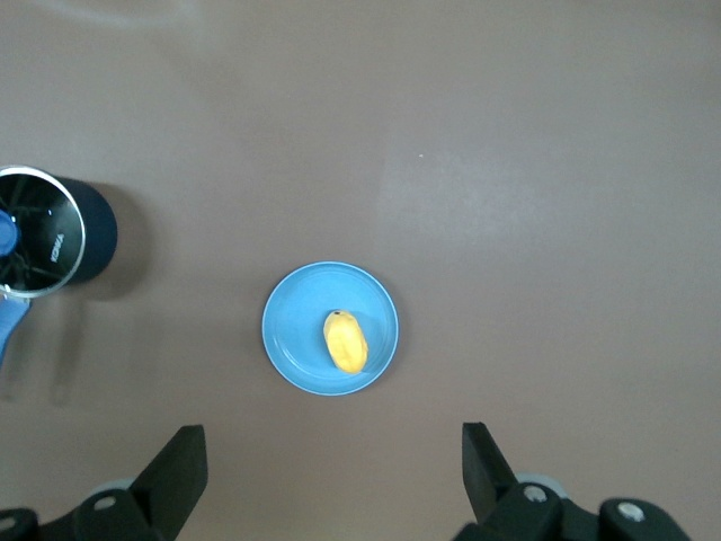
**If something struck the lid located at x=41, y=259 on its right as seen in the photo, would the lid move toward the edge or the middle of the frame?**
the edge

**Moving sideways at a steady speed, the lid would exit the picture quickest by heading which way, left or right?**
left

